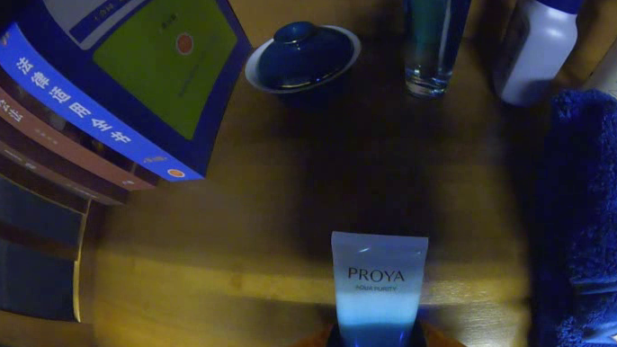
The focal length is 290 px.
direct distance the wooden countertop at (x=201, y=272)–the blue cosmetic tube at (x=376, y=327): 14.2 centimetres
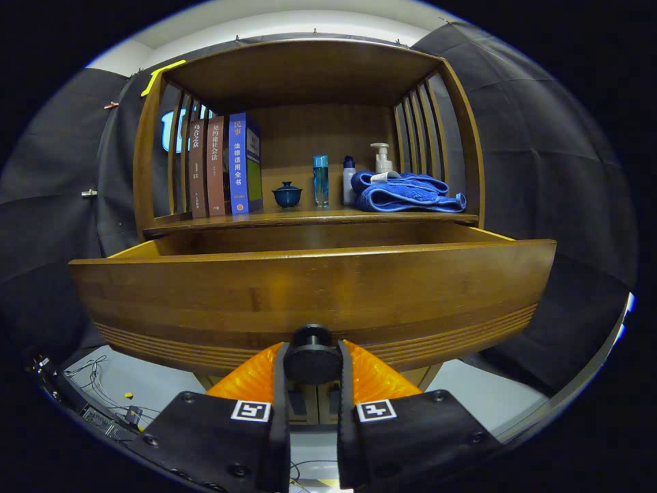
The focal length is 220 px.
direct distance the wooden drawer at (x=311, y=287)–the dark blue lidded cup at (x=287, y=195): 36.8 centimetres
